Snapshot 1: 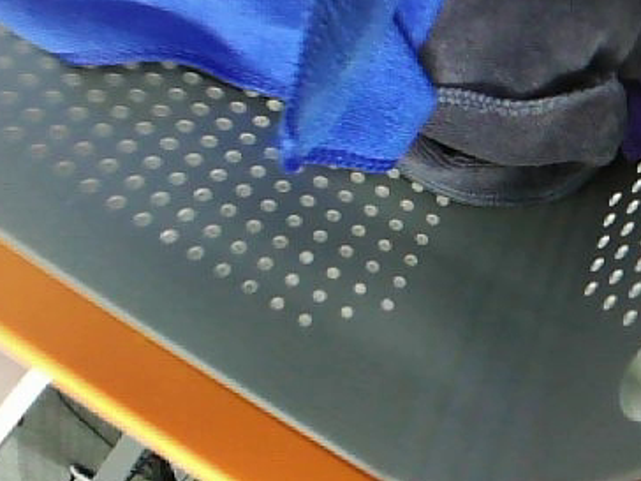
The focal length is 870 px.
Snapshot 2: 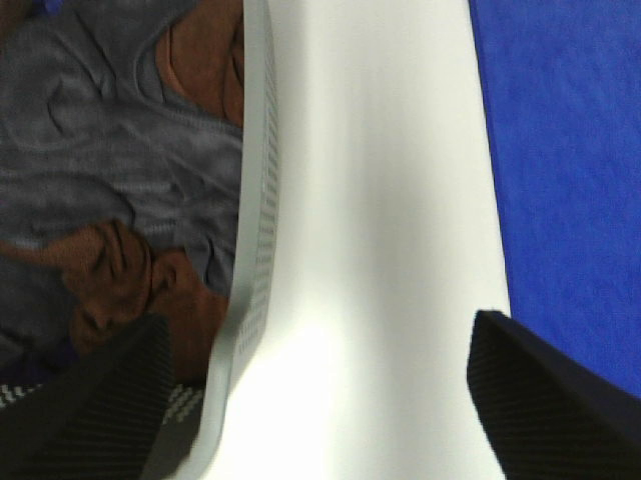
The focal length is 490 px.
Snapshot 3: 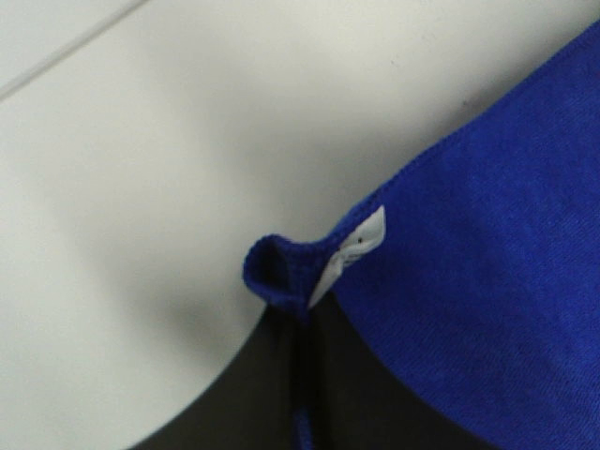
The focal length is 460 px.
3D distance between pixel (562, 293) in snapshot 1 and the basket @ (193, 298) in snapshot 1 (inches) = 4.7
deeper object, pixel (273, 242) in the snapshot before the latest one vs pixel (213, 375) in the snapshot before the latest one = pixel (273, 242) in the snapshot before the latest one
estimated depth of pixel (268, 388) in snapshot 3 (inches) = 3.0
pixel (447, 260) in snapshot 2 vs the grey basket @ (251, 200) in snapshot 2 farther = pixel (447, 260) in snapshot 2
